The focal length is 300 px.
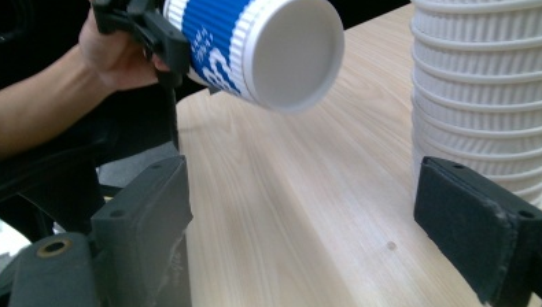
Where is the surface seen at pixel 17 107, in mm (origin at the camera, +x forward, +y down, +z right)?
(343, -53, -291)

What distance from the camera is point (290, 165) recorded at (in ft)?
1.006

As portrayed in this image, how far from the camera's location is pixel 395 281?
0.624ft

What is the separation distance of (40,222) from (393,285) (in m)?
1.333

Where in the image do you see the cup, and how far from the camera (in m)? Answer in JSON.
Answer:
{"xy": [251, 44], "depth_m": 0.127}

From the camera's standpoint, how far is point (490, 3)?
10.9cm

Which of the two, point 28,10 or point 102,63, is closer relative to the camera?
point 102,63

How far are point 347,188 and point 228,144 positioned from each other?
0.167 m

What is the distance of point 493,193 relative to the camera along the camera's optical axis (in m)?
0.072

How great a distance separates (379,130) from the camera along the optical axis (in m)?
0.306

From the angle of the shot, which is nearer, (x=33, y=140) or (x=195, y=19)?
(x=195, y=19)

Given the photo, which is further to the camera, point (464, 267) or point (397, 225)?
point (397, 225)

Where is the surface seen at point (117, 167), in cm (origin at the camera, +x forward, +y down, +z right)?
(172.4, 8.3, -88.4)

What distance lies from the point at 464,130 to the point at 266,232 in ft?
0.536

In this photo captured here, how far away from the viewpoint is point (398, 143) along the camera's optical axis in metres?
0.284

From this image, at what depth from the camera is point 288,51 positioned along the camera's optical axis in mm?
138

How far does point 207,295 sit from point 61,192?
32.1cm

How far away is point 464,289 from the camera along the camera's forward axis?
175mm
